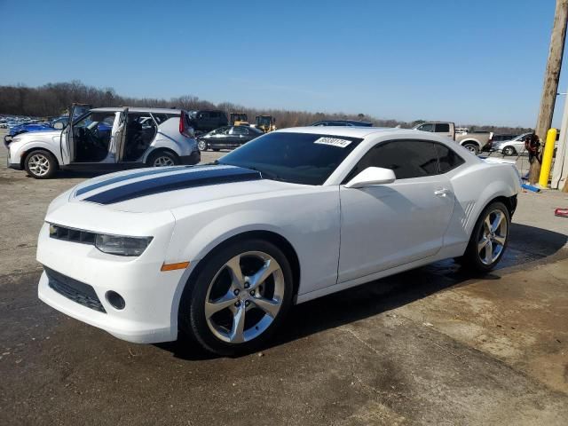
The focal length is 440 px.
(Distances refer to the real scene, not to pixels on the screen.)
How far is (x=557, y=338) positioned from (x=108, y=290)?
10.2ft

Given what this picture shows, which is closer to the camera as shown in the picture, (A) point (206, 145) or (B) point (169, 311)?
(B) point (169, 311)

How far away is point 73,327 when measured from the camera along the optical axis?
10.2 feet

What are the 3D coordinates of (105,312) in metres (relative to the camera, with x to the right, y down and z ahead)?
(-1.00, 0.56, 2.46)

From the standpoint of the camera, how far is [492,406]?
2.36 metres

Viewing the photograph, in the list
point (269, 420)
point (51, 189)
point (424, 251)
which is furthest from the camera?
point (51, 189)

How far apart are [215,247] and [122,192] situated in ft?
2.56

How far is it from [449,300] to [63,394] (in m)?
3.04

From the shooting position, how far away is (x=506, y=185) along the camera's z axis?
4574 millimetres

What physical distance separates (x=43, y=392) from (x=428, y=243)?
3.00 m

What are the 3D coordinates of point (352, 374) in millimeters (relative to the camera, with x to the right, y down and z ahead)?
(409, 958, 2629)

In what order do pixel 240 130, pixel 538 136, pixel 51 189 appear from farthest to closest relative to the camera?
pixel 240 130
pixel 538 136
pixel 51 189

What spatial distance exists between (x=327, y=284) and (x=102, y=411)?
5.29ft

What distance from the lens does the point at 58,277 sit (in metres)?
2.66

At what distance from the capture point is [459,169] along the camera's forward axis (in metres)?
4.20

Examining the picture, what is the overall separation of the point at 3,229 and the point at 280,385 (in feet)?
16.0

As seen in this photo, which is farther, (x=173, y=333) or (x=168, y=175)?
(x=168, y=175)

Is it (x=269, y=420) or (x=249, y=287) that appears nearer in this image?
(x=269, y=420)

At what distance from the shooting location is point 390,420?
223cm

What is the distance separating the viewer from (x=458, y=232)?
13.5 feet

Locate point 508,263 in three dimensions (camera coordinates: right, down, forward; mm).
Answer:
(2587, 579, 5102)

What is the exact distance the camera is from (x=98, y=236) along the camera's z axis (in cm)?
247

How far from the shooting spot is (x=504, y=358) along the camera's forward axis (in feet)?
9.50
